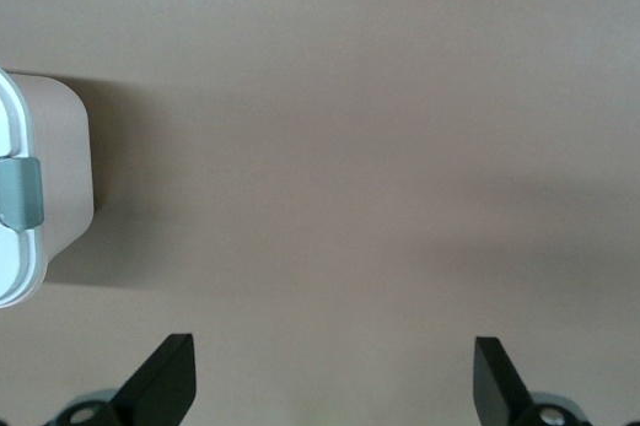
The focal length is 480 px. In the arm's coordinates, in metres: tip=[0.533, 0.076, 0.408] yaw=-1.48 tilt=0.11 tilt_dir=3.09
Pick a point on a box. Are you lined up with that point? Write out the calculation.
Box: at (11, 187)
Spot straight below the gripper: (364, 150)
Offset right in the image ≈ -0.306 m
Offset up in the image ≈ -0.004 m
Image right, in the arm's axes = (cos(yaw), sin(yaw)) = (cos(-1.48), sin(-1.48)) = (0.091, -0.996)
Image up, in the arm's axes = (-sin(yaw), cos(yaw)) = (0.996, 0.091)
Move = offset right × image right + offset up × image up = -0.306 × (0.091, -0.996) + (-0.004) × (0.996, 0.091) = (-0.032, 0.304) m
Target = tip + move = (0.533, 0.076) + (-0.032, 0.304) = (0.501, 0.380) m
Distance to move = √((-0.032)² + 0.304²) = 0.306 m
Lined up (within 0.02 m)? 0.306 ≥ 0.02, so no
